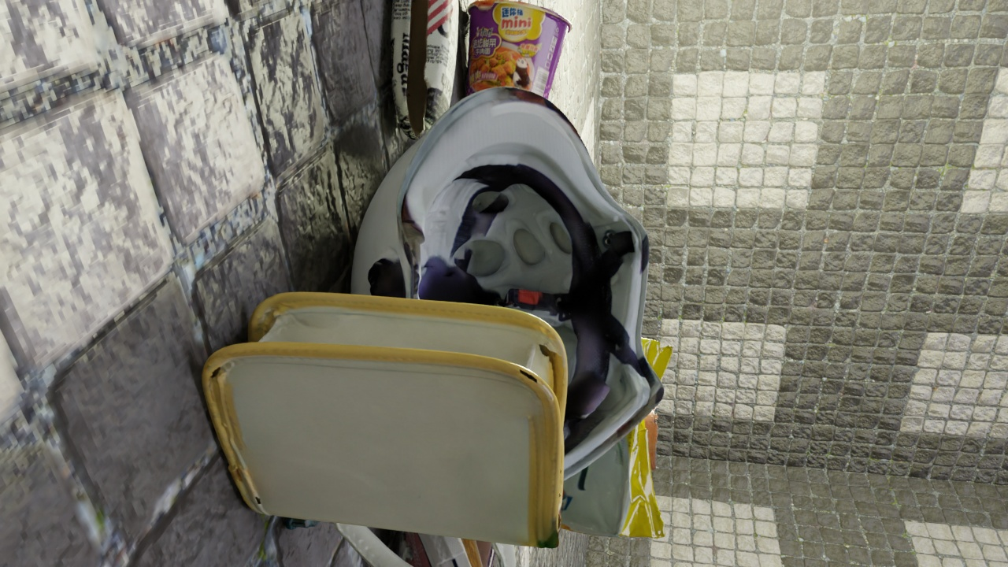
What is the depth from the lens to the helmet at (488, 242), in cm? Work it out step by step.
Opposite edges: (392, 167), (659, 403)
True span across the line of sight: about 25.2 cm
Span in the image = sqrt((659 - 392)^2 + (403 - 167)^2) = 356 px
Focal length: about 720 px
Depth = focal length * true span / span in the image = 720 * 25.2 / 356 = 51.0 cm
